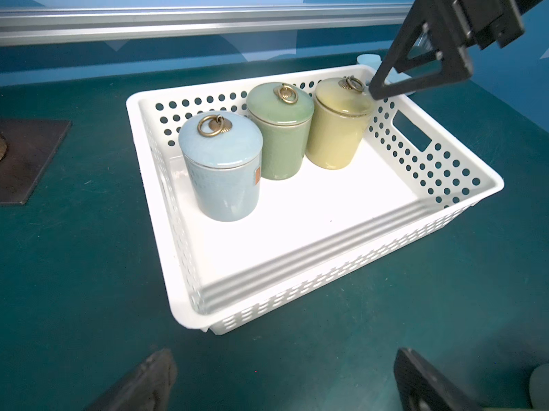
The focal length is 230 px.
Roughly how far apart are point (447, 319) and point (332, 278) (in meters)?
0.128

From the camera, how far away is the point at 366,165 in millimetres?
342

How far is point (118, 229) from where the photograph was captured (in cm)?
25.8

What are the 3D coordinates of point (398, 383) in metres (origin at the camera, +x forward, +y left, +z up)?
(0.073, -0.043, -0.057)

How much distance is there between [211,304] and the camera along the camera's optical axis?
0.215m

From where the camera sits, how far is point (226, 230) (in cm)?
26.1

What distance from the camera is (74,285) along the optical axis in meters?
0.221

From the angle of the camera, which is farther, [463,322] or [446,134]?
[446,134]

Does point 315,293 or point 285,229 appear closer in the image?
point 315,293

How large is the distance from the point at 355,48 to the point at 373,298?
1.898 ft

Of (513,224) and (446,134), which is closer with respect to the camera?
(446,134)

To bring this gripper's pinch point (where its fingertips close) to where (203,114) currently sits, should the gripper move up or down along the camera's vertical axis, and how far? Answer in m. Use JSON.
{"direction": "up", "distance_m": 0.137}

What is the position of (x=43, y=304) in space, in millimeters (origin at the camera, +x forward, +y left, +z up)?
(210, 205, -83)

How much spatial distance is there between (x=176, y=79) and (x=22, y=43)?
186 millimetres

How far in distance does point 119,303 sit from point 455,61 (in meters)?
0.333

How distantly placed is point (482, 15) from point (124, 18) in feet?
1.415

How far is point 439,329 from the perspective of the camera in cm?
21.7

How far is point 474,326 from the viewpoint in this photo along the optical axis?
22.1 cm

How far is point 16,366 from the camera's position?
18.2 cm

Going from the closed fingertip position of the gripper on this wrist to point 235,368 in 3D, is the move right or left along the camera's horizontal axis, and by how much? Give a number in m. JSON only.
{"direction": "left", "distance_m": 0.038}

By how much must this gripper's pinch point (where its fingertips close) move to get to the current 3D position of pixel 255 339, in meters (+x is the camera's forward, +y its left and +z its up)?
(0.111, 0.022, -0.057)

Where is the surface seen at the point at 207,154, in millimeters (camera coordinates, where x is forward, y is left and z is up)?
(207, 58, 40)

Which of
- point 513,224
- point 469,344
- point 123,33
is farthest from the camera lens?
point 123,33

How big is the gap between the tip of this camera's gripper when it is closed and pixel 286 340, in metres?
0.126

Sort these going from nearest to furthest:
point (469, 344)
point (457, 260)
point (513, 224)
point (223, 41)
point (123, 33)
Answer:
point (469, 344), point (457, 260), point (513, 224), point (123, 33), point (223, 41)

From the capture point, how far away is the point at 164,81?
0.430 m

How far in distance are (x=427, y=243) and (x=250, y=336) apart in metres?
0.232
